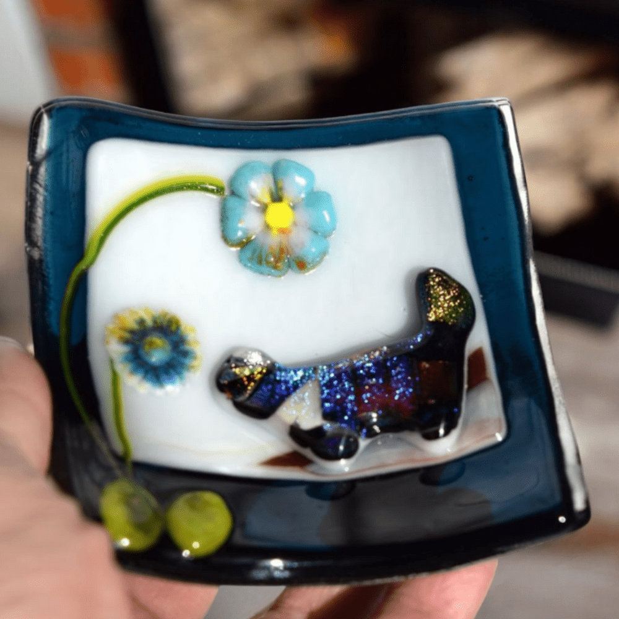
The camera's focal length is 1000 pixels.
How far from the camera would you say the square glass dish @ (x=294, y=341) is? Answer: roughly 20.2 cm
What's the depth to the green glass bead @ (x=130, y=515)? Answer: roughly 17.9 cm
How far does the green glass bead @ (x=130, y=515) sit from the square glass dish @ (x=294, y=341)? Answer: roughly 4.8 cm
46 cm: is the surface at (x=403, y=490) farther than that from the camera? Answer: no
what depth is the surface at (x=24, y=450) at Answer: roughly 17.8 cm
